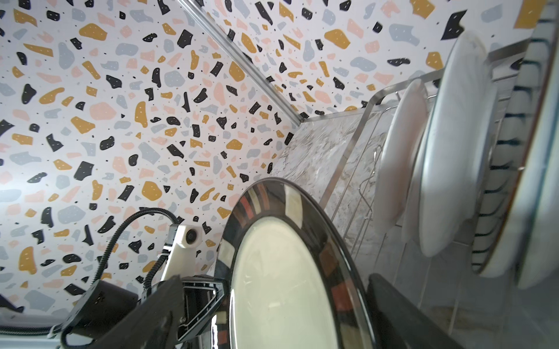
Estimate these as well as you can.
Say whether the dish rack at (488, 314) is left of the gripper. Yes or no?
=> no
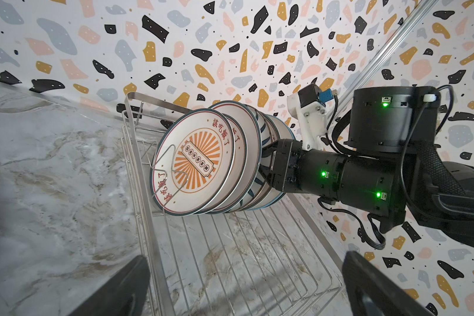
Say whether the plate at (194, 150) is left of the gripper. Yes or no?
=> yes
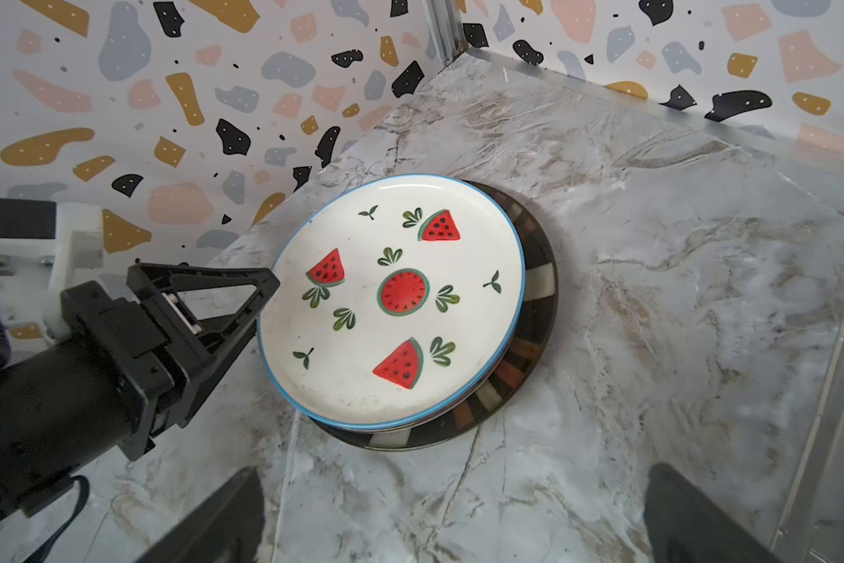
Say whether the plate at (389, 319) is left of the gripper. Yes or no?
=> yes
